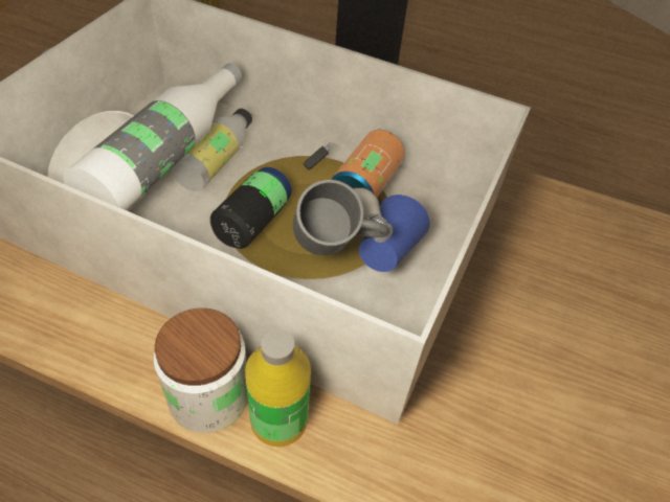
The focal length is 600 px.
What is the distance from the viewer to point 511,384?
2.333ft

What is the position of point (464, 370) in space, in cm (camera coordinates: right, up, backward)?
(15.4, -14.2, -71.9)

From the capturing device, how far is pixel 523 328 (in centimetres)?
76.3

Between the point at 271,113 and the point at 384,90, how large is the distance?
0.709 ft

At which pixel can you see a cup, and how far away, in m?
(402, 235), 0.741 m

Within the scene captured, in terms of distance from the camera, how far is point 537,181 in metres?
0.944

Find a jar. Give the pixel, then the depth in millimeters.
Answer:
(250, 207), 768 millimeters

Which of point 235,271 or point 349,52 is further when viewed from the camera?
point 349,52

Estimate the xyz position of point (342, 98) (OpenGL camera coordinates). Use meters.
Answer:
(0.012, 0.227, -0.900)

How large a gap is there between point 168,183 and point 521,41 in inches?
80.59

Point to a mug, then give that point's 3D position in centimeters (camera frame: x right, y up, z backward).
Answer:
(332, 218), at (-0.3, 3.9, -71.8)

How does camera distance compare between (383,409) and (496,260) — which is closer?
(383,409)

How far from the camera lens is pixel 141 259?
670 millimetres

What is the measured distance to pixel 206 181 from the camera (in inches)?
33.90

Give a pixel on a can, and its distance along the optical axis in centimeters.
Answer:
[372, 162], 82.1 centimeters

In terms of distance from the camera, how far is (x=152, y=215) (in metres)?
0.844

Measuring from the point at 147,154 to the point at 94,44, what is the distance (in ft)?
0.885

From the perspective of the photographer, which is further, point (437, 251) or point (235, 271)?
point (437, 251)

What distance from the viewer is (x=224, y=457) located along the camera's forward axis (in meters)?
0.638

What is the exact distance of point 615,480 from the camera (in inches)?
25.36

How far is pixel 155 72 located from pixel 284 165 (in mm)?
301
